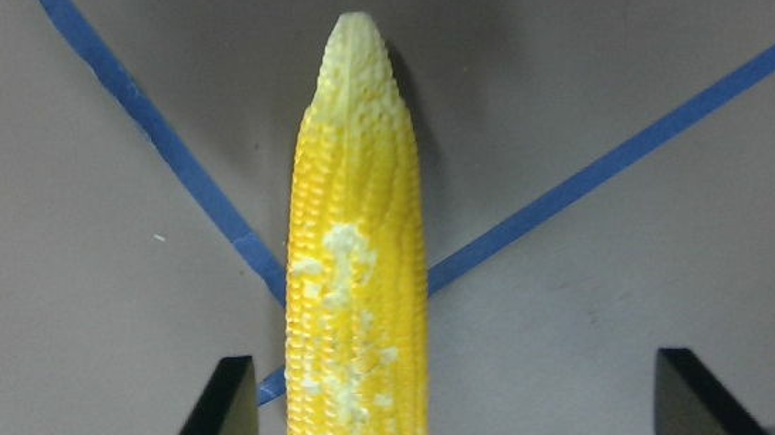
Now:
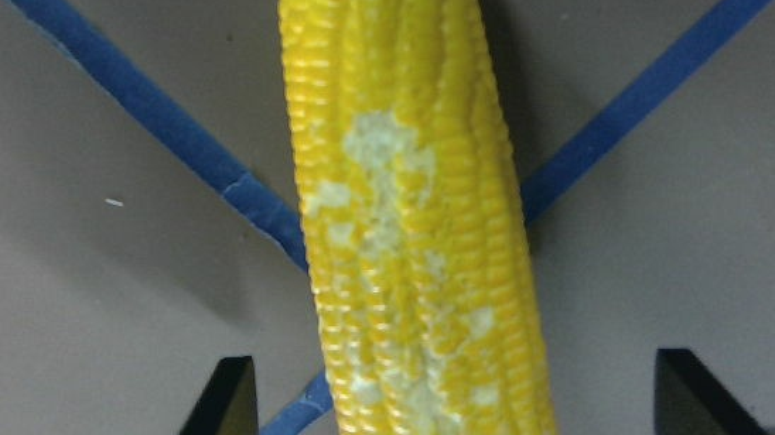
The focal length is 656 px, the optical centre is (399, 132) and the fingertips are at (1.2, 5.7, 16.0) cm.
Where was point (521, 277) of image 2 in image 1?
[416, 334]
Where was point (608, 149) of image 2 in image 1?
[492, 253]
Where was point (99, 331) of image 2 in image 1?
[134, 320]
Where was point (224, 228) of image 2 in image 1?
[229, 265]
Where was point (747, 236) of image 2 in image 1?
[576, 324]
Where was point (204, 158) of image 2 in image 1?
[225, 219]
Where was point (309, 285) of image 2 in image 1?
[283, 314]
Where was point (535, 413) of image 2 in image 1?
[413, 416]
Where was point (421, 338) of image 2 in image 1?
[351, 361]
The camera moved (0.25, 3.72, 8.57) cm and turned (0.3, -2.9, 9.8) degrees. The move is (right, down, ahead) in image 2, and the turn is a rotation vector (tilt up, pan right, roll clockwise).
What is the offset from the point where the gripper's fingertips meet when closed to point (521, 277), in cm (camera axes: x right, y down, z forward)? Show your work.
Same point in image 1: (416, 334)
Lens distortion: small
Corrected for the turn = (416, 334) rotated by (-0.3, 2.9, -9.8) degrees = (484, 330)
Shift in y = 330 - 277 = 53 px
Pixels from centre = 330 - 132 = 198 px
Depth = (focal length * move down - pixels from centre * move ahead) / shift = (656 * 3.72 - 198 * 8.57) / 53 = (2440.32 - 1696.86) / 53 = 743.46 / 53 = 14.0 cm
Right of the camera = (x - centre x) * depth / focal length = (521 - 399) * 14.0 / 656 = 2.6 cm
Down from the camera = (y - centre y) * depth / focal length = (277 - 132) * 14.0 / 656 = 3.1 cm
Offset = (right, down, depth) - fingertips = (2.6, 3.1, 14.0) - (1.2, 5.7, 16.0) = (1.4, -2.6, -2.0) cm
Between the fingers? no
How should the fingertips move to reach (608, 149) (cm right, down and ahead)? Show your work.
Same point in image 1: (492, 253)
Lens distortion: small
Corrected for the turn = (492, 253) rotated by (-0.3, 2.9, -9.8) degrees = (546, 237)
Shift in y = 237 - 149 = 88 px
Pixels from centre = 237 - 132 = 105 px
Depth = (focal length * move down - pixels from centre * move ahead) / shift = (656 * 3.72 - 105 * 8.57) / 88 = (2440.32 - 899.85) / 88 = 1540.47 / 88 = 17.5 cm
Right of the camera = (x - centre x) * depth / focal length = (608 - 399) * 17.5 / 656 = 5.6 cm
Down from the camera = (y - centre y) * depth / focal length = (149 - 132) * 17.5 / 656 = 0.5 cm
Offset = (right, down, depth) - fingertips = (5.6, 0.5, 17.5) - (1.2, 5.7, 16.0) = (4.4, -5.2, 1.5) cm
Between the fingers? no
